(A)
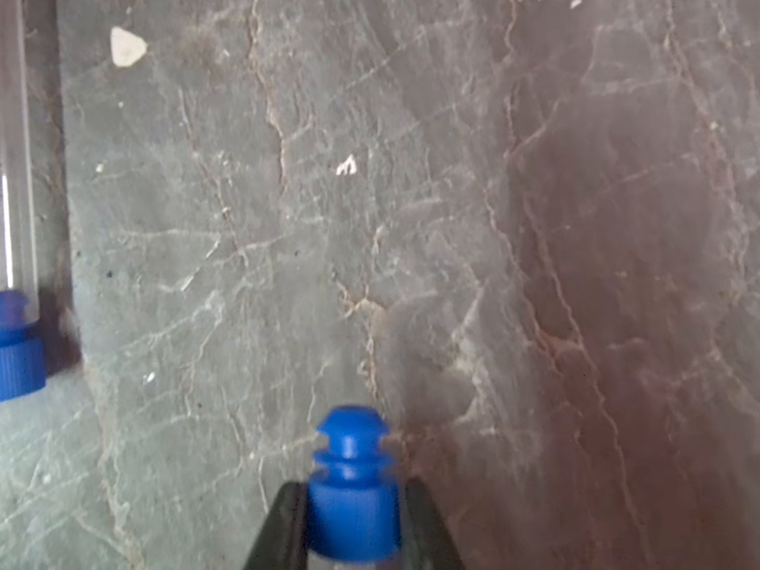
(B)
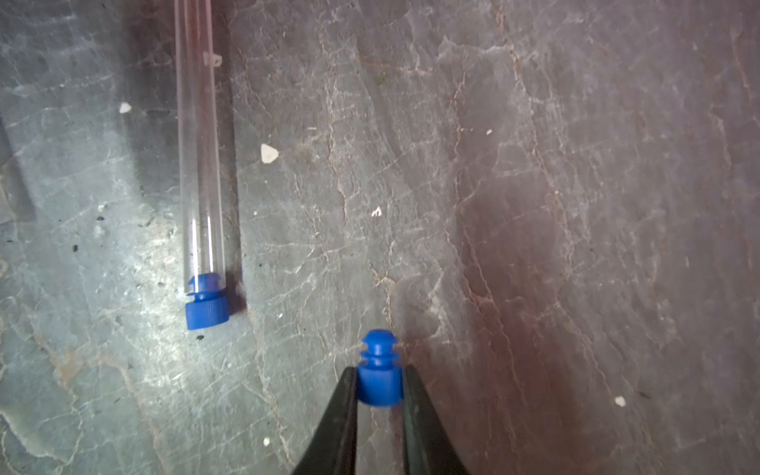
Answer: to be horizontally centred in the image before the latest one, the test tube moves right.
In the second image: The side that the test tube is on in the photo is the left.
